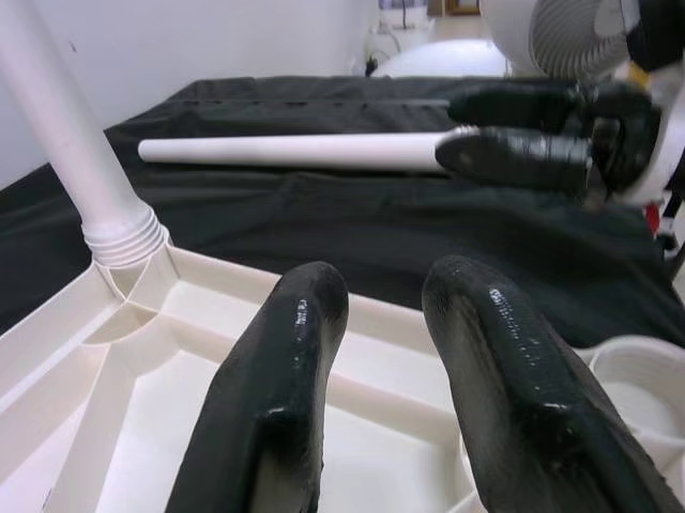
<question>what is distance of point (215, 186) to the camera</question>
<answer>roughly 17 in</answer>
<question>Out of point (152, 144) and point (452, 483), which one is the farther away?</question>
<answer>point (152, 144)</answer>
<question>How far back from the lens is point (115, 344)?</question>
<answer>roughly 10 in</answer>
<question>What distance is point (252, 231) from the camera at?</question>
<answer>roughly 14 in</answer>
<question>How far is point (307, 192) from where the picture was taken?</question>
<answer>roughly 15 in</answer>
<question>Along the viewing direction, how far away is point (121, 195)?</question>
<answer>roughly 11 in</answer>
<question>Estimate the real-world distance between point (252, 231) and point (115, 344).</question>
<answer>roughly 5 in</answer>
